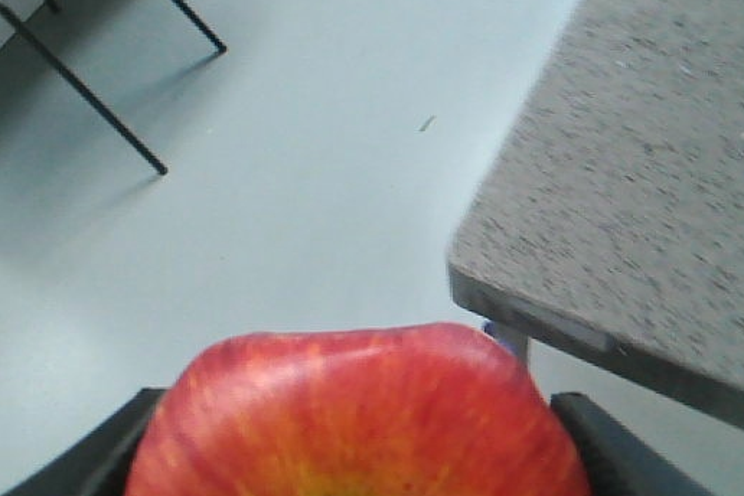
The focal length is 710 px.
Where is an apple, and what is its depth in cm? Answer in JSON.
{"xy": [362, 480], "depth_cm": 8.9}
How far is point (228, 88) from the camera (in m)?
1.59
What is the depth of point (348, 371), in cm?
9.2
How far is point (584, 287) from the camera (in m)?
0.30
